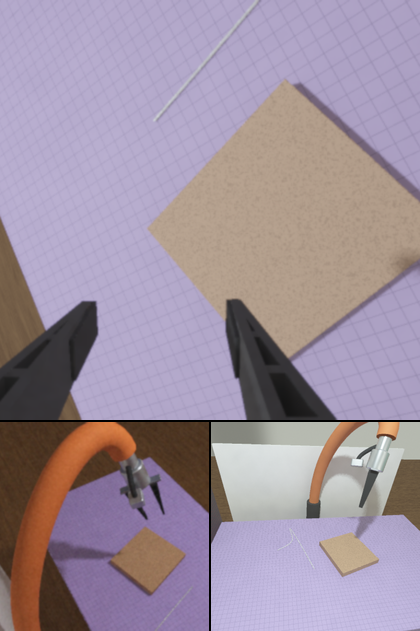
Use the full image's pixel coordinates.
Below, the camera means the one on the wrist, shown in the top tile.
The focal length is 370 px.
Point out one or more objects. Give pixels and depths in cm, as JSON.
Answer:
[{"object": "box", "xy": [295, 222], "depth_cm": 33.3}]

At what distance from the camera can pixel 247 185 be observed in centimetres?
34.6

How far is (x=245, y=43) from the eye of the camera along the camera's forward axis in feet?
1.191

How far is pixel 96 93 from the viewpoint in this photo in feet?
1.392

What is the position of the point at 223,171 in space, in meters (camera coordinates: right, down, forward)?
(0.013, -0.037, 0.353)

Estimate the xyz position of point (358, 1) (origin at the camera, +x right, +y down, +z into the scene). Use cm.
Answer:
(12.8, -18.0, 32.8)

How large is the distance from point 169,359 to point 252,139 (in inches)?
9.97

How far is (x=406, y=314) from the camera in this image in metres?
0.329

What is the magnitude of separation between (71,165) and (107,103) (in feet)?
0.287

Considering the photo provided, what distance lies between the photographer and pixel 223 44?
371 millimetres

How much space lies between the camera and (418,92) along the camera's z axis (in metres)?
0.317

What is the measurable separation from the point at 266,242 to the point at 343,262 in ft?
0.218

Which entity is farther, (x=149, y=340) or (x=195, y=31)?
(x=149, y=340)

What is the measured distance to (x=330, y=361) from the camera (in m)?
0.353

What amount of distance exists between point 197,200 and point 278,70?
14.4cm

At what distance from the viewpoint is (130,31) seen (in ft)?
1.328

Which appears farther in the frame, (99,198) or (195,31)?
(99,198)
